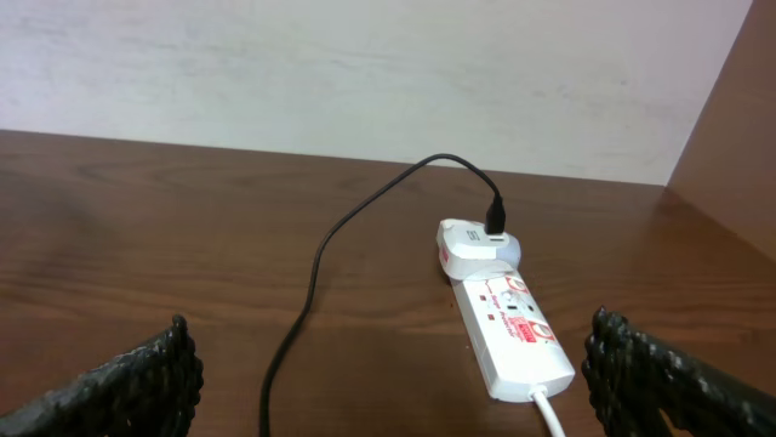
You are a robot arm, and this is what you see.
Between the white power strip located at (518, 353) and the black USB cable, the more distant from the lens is the black USB cable.
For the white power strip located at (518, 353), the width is 6.2 cm.
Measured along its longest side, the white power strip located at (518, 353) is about 9.6 cm.
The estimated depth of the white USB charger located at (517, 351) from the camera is 28.4 cm.
